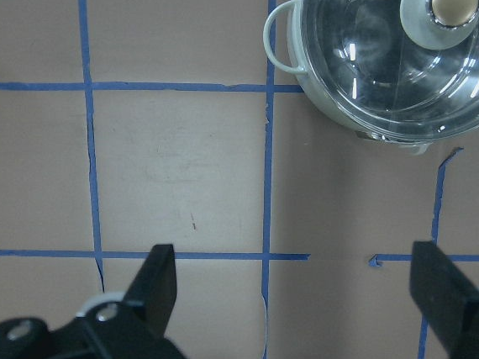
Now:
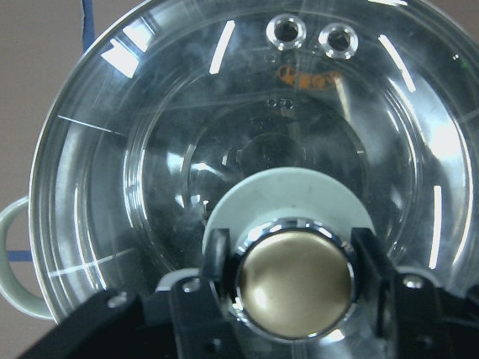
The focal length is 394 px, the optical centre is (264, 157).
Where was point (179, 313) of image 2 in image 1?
on the gripper
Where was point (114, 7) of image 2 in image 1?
out of view
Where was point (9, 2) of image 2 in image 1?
out of view
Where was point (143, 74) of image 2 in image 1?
out of view
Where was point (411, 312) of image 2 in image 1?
on the gripper
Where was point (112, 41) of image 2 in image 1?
out of view
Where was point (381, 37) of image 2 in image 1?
out of view
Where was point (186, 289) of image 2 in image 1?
on the gripper
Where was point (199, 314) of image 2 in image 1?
on the gripper
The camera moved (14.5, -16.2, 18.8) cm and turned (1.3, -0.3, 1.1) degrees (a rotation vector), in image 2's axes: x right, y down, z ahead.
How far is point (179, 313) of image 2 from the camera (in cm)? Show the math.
Match in image 1: it moves with the camera, so can't triangulate
Estimated depth ≈ 9.7 cm
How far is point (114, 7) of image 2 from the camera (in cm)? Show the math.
Match in image 1: out of view, so can't triangulate
Estimated depth ≈ 29.8 cm
